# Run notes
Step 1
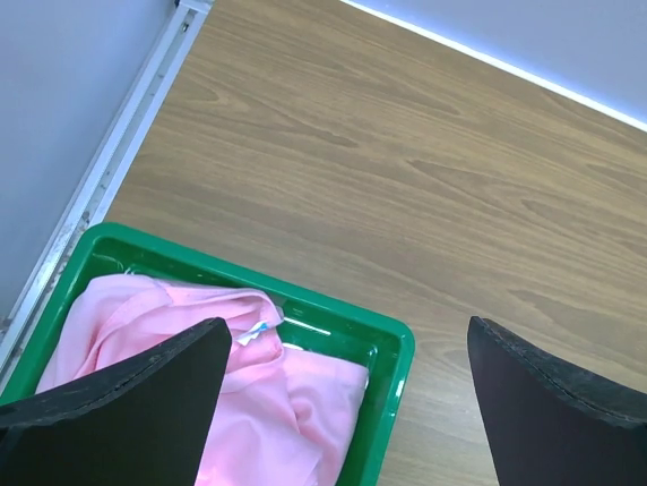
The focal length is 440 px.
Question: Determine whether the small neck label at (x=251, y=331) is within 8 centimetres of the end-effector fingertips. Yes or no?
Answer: No

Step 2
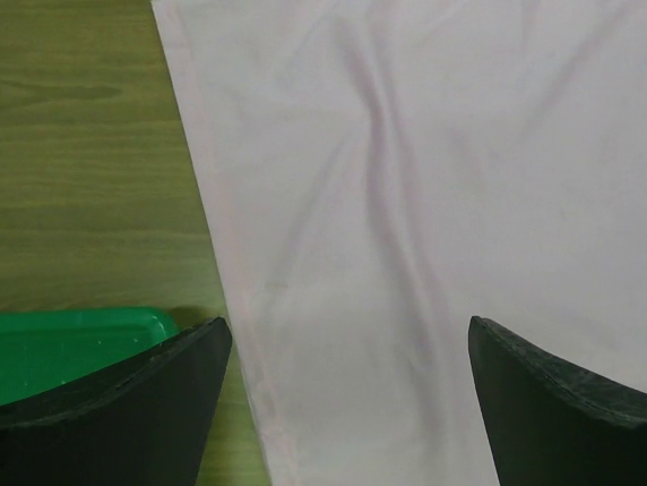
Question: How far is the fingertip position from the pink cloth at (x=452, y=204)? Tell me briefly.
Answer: Around 21 centimetres, I'd say.

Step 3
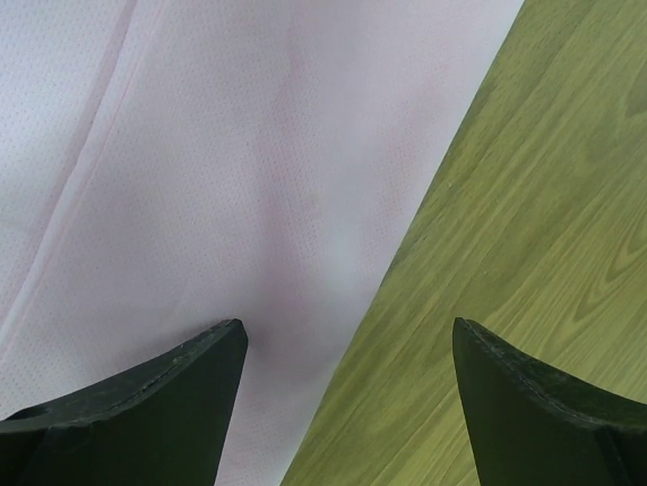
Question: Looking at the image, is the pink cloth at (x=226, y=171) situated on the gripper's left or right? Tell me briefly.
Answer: Left, judging by the image.

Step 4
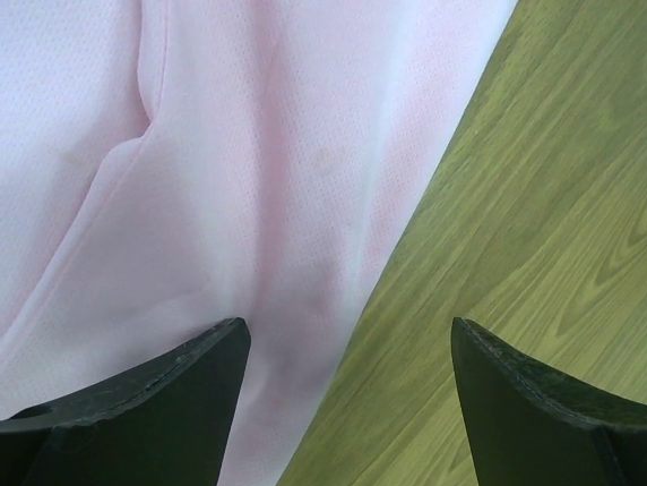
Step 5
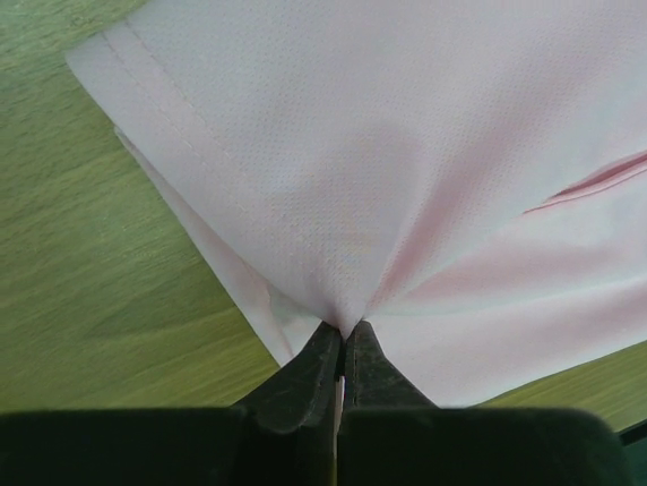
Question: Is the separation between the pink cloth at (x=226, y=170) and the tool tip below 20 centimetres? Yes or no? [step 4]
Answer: Yes

